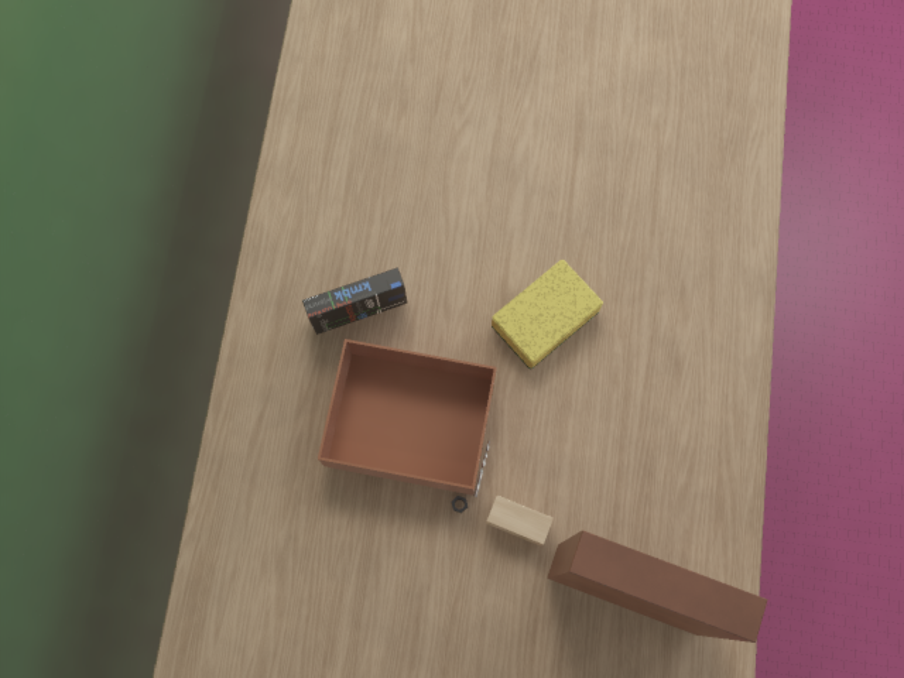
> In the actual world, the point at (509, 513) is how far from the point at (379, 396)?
Roughly 19.2cm
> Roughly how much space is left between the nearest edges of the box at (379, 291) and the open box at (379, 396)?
Roughly 3.2cm
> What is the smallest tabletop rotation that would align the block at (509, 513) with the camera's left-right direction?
Roughly 22°
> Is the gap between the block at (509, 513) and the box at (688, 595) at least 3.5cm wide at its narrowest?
No
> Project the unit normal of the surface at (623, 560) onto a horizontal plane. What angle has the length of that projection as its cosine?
Roughly 90°
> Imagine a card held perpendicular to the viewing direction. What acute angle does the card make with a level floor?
Roughly 15°
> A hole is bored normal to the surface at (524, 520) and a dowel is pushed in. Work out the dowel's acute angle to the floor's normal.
Roughly 0°
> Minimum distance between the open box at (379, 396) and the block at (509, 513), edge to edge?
Roughly 2.3cm
